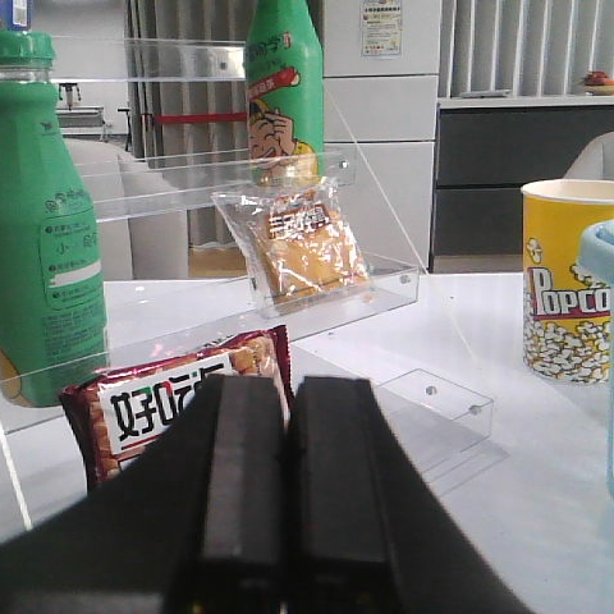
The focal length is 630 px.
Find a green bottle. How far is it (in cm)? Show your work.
Pixel: (33, 210)
Edge pixels: (6, 31), (58, 392)
Apparent size = √((58 - 6)² + (392 - 31)²) = 365 px
Physical size ≈ 19.2 cm
Depth = focal length × physical size / apparent size = 630 × 19.2 / 365 = 33.1 cm
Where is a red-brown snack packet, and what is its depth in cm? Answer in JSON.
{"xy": [124, 408], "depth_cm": 33.6}
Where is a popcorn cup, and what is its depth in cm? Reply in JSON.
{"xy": [564, 299], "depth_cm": 57.2}
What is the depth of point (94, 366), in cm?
36.3
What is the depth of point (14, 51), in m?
0.321
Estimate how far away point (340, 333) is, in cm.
73.6
